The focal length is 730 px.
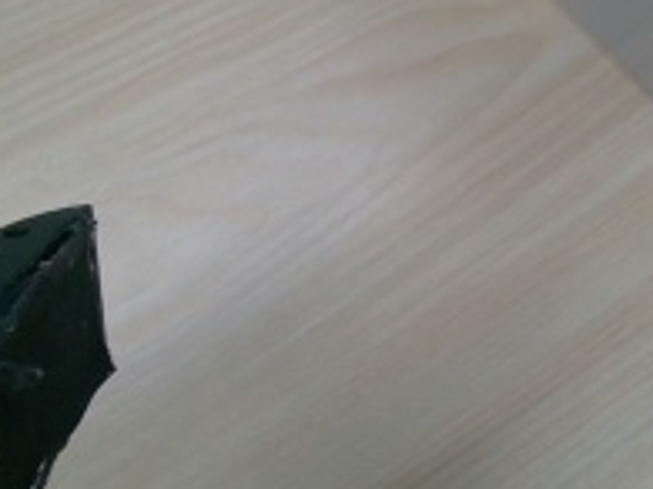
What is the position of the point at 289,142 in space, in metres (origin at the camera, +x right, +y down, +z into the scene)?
(-0.010, -0.028, 0.199)

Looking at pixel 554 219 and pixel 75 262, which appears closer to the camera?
pixel 75 262

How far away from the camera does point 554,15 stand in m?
0.212

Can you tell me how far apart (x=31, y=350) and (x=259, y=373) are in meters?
0.099

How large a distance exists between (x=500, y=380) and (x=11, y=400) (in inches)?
4.82

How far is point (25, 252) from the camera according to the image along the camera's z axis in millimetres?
83

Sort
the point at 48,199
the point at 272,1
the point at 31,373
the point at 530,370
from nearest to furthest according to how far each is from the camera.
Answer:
the point at 31,373 < the point at 530,370 < the point at 48,199 < the point at 272,1

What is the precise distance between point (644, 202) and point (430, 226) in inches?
2.23

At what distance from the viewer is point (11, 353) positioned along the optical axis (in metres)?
0.074

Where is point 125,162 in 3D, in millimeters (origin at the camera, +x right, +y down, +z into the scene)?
(-55, -23, 199)

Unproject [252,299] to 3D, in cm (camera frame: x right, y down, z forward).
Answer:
(-1.8, 1.3, 18.2)

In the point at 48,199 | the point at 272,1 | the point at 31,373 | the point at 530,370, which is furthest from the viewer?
the point at 272,1

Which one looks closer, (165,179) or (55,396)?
(55,396)

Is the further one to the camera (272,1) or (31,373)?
(272,1)

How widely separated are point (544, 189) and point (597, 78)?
4.0 cm

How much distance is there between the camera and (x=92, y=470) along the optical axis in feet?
0.550

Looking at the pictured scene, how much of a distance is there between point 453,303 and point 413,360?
17mm

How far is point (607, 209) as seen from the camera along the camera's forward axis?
0.614 feet

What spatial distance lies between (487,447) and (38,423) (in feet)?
0.368

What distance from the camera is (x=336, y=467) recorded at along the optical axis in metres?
0.166

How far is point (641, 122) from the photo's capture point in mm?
197

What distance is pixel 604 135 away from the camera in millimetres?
196

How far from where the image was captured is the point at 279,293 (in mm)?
182
